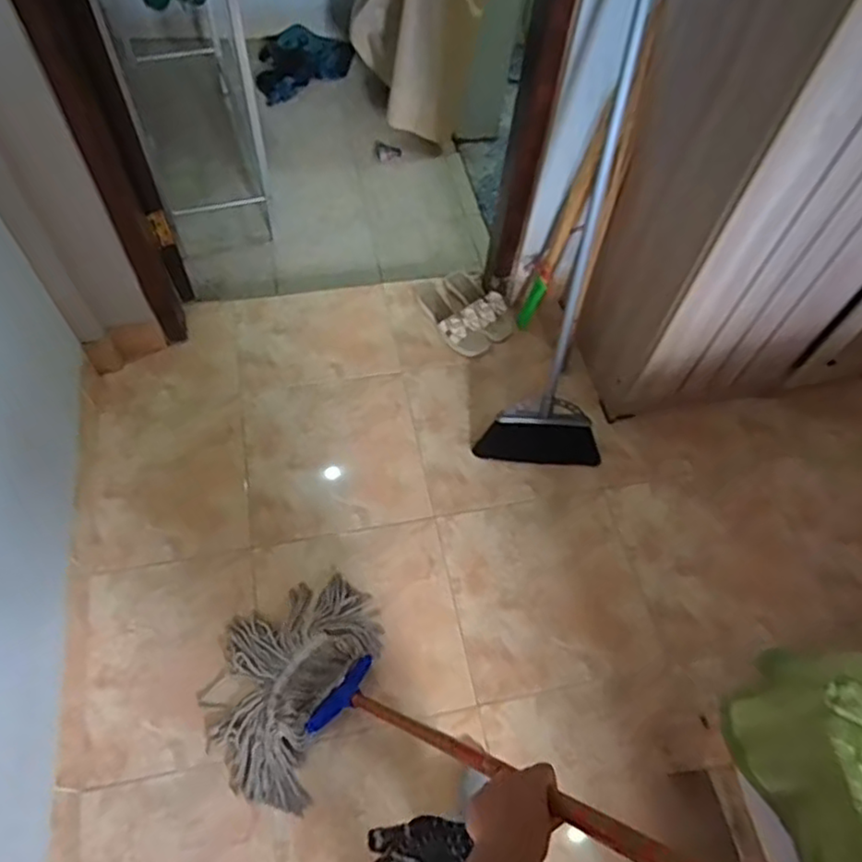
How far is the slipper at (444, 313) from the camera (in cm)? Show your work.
Edges: (424, 286), (479, 356)
True span across the line of sight: about 23.5 cm
Apparent span = sqrt((479 - 424)^2 + (356 - 286)^2) = 89 px
Focal length: about 660 px
Depth = focal length * true span / apparent span = 660 * 23.5 / 89 = 174.3 cm
